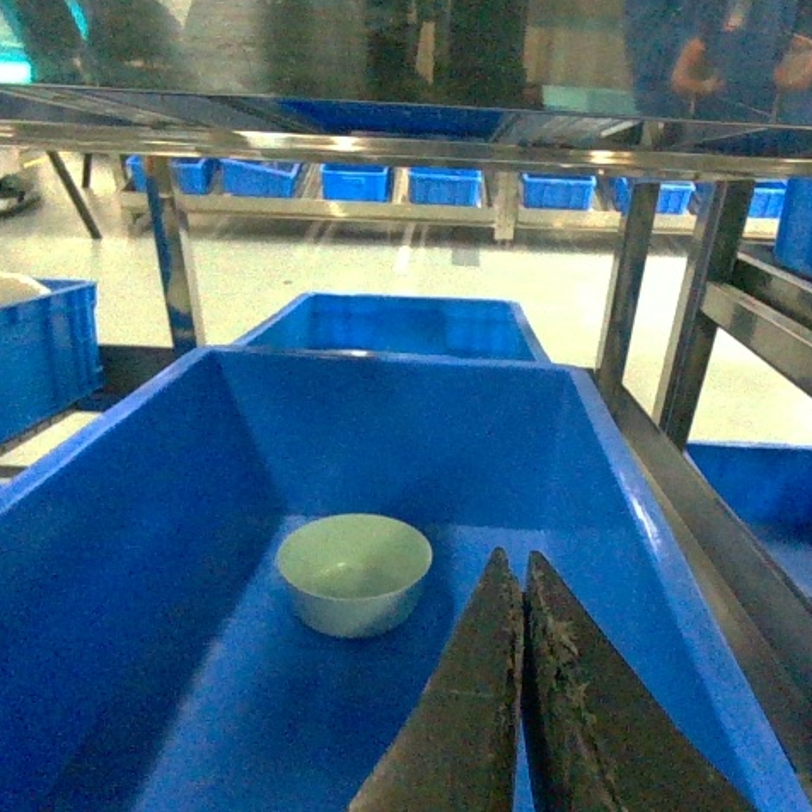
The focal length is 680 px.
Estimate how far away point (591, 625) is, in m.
0.081
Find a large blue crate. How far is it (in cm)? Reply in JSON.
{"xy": [157, 696], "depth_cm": 44.3}
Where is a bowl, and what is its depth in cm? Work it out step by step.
Location: (355, 568)
Opposite edges: (282, 575), (423, 575)
Size in pixels = 423 - 282 = 141 px
Real size ≈ 10.9 cm
Distance = focal length × real size / size in pixels = 680 × 10.9 / 141 = 52.6 cm
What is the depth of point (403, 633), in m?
0.517
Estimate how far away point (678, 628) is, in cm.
28.7
